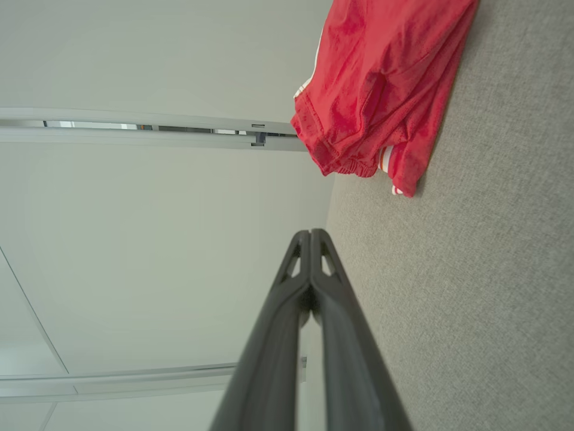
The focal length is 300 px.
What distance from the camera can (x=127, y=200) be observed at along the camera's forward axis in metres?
0.715

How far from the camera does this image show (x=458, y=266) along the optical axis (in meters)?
0.189

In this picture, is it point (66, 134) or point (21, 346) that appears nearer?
point (66, 134)

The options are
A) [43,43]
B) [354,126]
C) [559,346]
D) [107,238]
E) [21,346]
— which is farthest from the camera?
[21,346]

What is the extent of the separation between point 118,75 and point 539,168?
69.9cm

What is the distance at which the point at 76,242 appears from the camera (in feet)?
2.441

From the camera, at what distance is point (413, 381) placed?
0.238 metres

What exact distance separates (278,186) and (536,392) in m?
0.672

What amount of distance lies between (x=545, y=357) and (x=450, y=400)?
86 mm

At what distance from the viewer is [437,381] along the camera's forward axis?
0.210 metres

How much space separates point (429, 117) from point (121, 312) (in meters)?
0.955

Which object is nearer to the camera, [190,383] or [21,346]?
[21,346]

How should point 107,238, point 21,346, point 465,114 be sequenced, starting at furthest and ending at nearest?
point 21,346 > point 107,238 > point 465,114

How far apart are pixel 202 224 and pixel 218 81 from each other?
0.349 metres

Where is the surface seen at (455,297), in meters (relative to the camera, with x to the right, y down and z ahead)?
(0.113, 0.055, 0.192)

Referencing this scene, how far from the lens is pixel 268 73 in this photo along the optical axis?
2.124 ft

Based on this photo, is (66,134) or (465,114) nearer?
(465,114)

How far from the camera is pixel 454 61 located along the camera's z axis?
0.596ft

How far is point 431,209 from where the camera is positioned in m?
0.216

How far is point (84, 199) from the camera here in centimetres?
69.7

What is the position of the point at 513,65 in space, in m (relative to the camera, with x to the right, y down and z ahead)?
(0.121, -0.080, 0.148)

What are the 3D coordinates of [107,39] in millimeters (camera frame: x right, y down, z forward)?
(-340, -334, 562)

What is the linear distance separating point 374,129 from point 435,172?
5.4 centimetres
